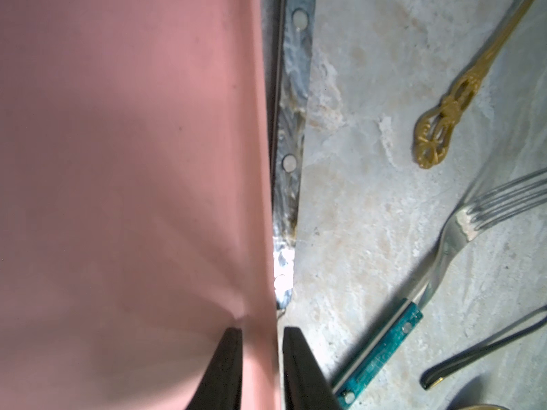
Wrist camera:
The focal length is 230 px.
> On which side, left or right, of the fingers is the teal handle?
Right
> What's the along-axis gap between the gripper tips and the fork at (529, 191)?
92 mm
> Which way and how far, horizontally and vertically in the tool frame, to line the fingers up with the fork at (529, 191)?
Right by 195 mm, up by 22 mm
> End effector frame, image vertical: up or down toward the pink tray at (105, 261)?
Up
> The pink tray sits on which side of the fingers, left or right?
Left
